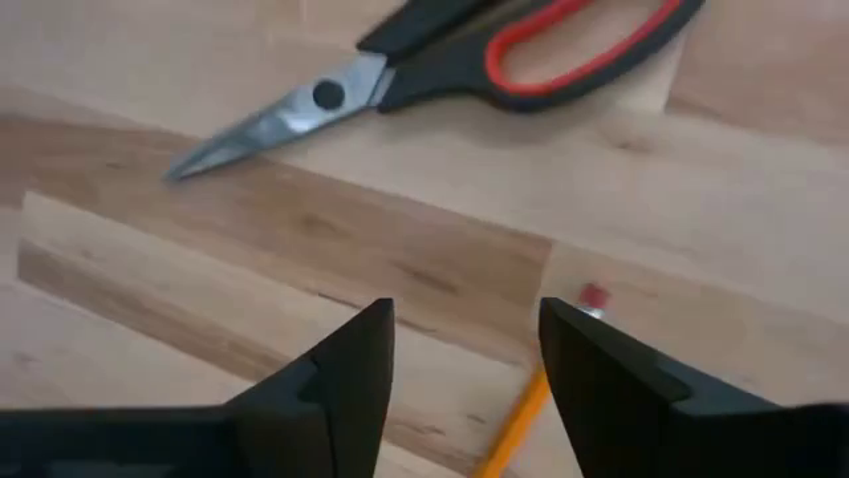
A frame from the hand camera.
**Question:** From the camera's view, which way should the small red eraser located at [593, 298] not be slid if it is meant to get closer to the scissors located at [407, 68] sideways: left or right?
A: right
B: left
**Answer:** A: right

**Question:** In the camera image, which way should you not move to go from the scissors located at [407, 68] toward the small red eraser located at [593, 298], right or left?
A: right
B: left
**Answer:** B: left

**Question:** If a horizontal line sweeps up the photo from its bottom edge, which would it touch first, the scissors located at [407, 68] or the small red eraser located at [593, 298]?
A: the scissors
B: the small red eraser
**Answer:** B: the small red eraser

